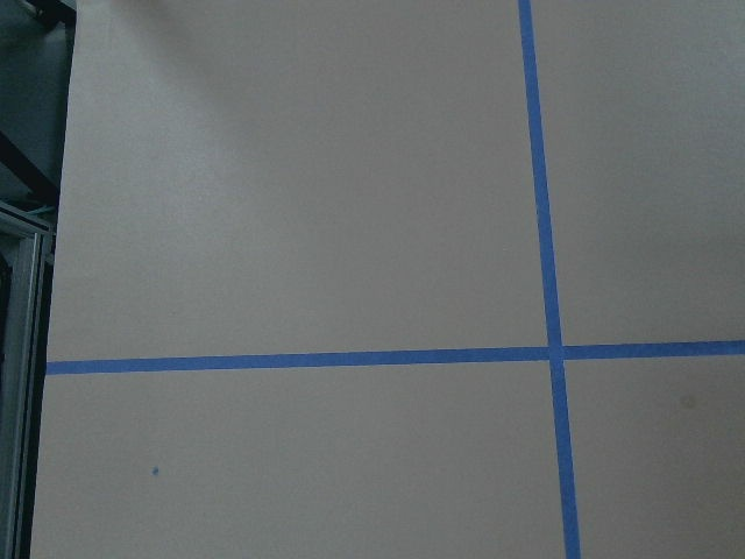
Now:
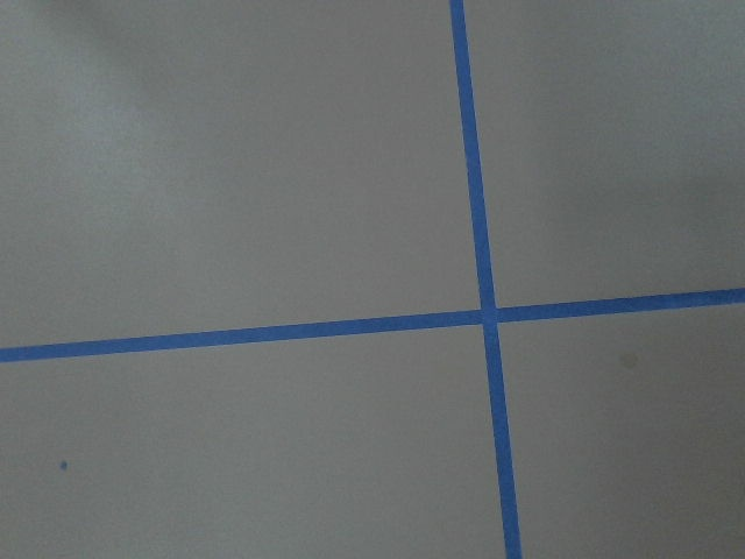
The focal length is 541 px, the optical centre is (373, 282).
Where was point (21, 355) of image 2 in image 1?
[123, 367]
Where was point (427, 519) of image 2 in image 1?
[493, 542]
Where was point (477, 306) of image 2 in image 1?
[545, 343]
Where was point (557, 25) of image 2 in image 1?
[623, 90]
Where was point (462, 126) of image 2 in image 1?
[534, 178]
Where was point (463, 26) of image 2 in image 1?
[537, 89]
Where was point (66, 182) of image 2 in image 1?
[173, 213]
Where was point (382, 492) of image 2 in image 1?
[451, 513]
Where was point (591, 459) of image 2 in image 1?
[651, 493]
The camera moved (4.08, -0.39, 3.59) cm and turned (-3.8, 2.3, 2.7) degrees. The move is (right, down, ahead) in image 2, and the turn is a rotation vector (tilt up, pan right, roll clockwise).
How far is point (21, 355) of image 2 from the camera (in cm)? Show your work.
Same point in image 1: (123, 367)
Lens distortion: small
Corrected for the turn = (123, 367) rotated by (3.8, -2.3, -2.7) degrees = (102, 344)
Parallax in x = 102 − 21 = 81 px
Pixels from centre = 102 − 373 = -271 px
Depth = (focal length × move right − pixels from centre × move ahead) ÷ parallax = (541 × 4.08 − (-271) × 3.59) ÷ 81 = (2207.28 − (-972.89)) ÷ 81 = 3180.17 ÷ 81 = 39.3 cm
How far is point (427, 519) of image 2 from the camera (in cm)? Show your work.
Same point in image 1: (493, 542)
Lens distortion: small
Corrected for the turn = (493, 542) rotated by (3.8, -2.3, -2.7) degrees = (478, 492)
Parallax in x = 478 − 427 = 51 px
Pixels from centre = 478 − 373 = 105 px
Depth = (focal length × move right − pixels from centre × move ahead) ÷ parallax = (541 × 4.08 − 105 × 3.59) ÷ 51 = (2207.28 − 376.95) ÷ 51 = 1830.33 ÷ 51 = 35.9 cm
